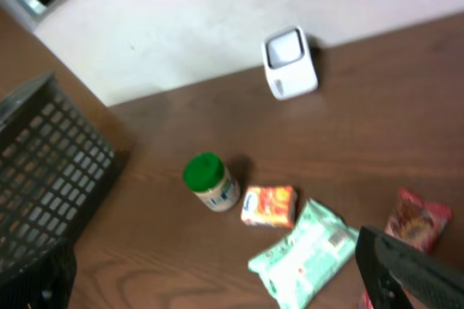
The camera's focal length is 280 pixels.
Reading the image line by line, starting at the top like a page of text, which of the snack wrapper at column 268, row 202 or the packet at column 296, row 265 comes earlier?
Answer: The snack wrapper
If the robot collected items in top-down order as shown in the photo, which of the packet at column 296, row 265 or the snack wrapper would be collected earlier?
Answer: The snack wrapper
